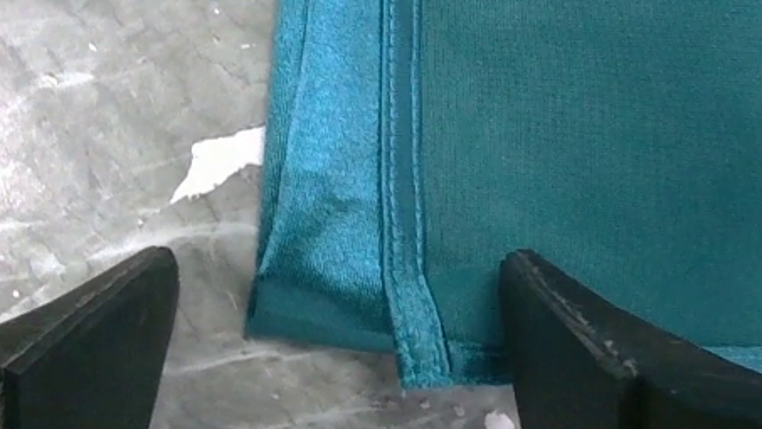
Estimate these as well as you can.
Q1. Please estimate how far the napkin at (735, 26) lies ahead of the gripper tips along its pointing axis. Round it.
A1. 0.05 m.

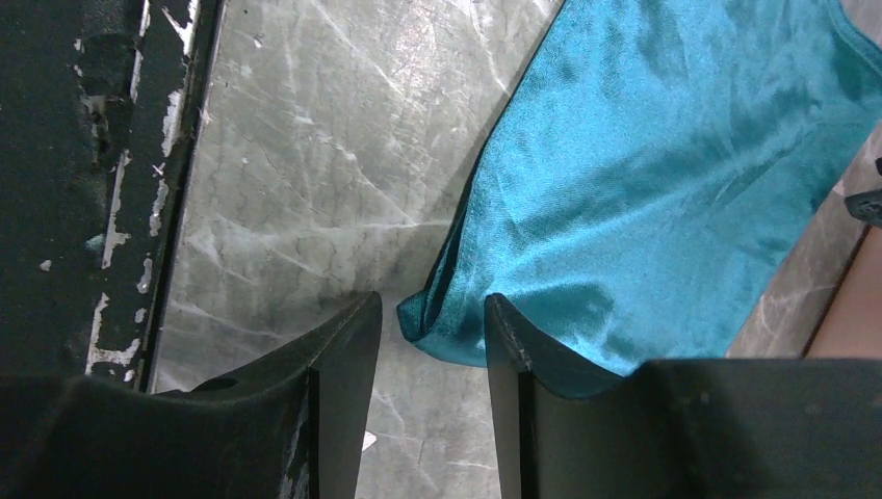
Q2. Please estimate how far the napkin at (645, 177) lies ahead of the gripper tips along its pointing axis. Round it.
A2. 0.07 m.

